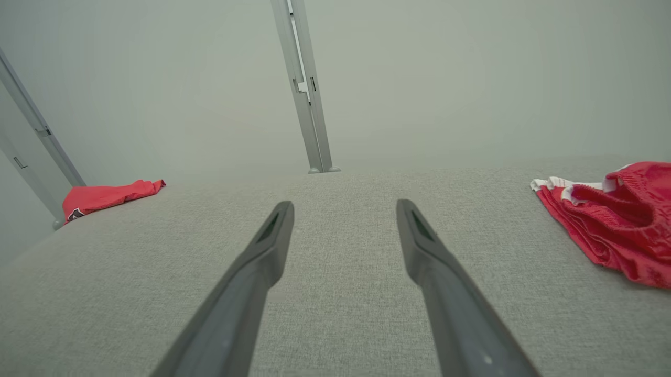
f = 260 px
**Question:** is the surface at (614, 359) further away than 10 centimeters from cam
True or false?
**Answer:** true

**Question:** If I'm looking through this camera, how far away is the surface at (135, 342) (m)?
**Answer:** Depth: 0.224 meters.

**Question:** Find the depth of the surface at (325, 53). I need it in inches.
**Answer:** I'd say 25.5 inches.

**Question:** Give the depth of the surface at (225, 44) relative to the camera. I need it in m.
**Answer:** Around 0.677 meters.

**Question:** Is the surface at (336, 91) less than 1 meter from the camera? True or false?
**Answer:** true

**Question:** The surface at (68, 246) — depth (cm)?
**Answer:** 38.9 centimeters or so.

